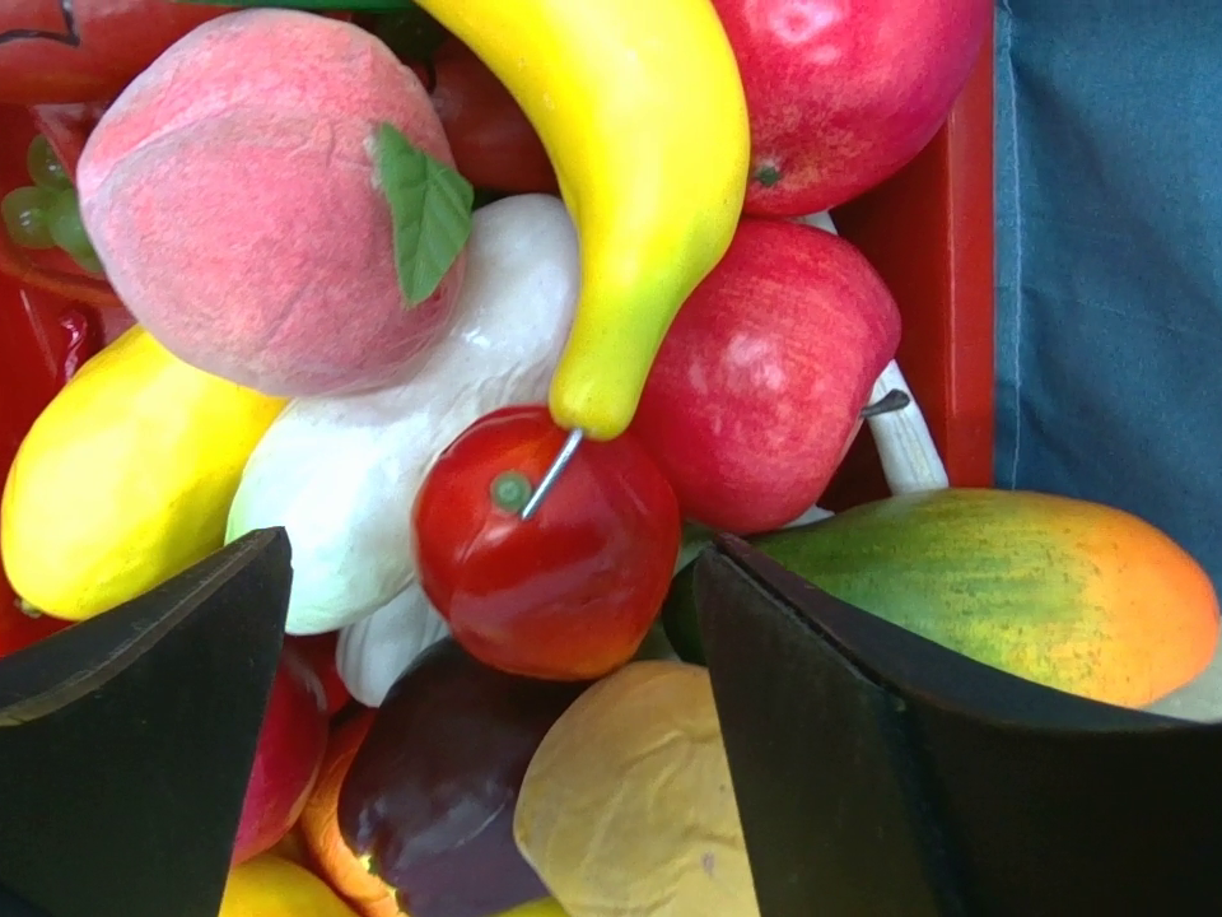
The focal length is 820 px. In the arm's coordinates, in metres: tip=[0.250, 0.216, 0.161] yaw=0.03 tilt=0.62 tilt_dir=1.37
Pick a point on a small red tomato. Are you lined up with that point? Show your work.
Small red tomato: pixel (546, 544)
Spot straight below the gripper: (486, 550)
Offset right in the picture ≈ 0.010 m
Offset up in the picture ≈ 0.003 m
Picture right, in the arm's axes = (cos(yaw), sin(yaw)) = (cos(0.03), sin(0.03)) = (1.000, 0.030)
Picture up, in the arm's axes = (-sin(yaw), cos(yaw)) = (-0.030, 1.000)
Move = offset right × picture right + offset up × picture up = 0.010 × (1.000, 0.030) + 0.003 × (-0.030, 1.000) = (0.010, 0.003) m
Goal = tip + move = (0.250, 0.216) + (0.010, 0.003) = (0.260, 0.219) m
Distance to move = √(0.010² + 0.003²) = 0.010 m
Lined up (within 0.02 m)? 0.010 < 0.02, so yes
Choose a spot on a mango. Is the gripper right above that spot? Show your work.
Mango: pixel (1006, 583)
Spot straight below the gripper: (486, 550)
Offset right in the picture ≈ 0.115 m
Offset up in the picture ≈ -0.018 m
Picture right, in the arm's axes = (cos(yaw), sin(yaw)) = (cos(0.03), sin(0.03)) = (1.000, 0.030)
Picture up, in the arm's axes = (-sin(yaw), cos(yaw)) = (-0.030, 1.000)
Move = offset right × picture right + offset up × picture up = 0.115 × (1.000, 0.030) + (-0.018) × (-0.030, 1.000) = (0.116, -0.015) m
Goal = tip + move = (0.250, 0.216) + (0.116, -0.015) = (0.366, 0.201) m
Distance to move = √(0.116² + (-0.015)²) = 0.117 m
Lined up (within 0.02 m)? 0.117 ≥ 0.02, so no
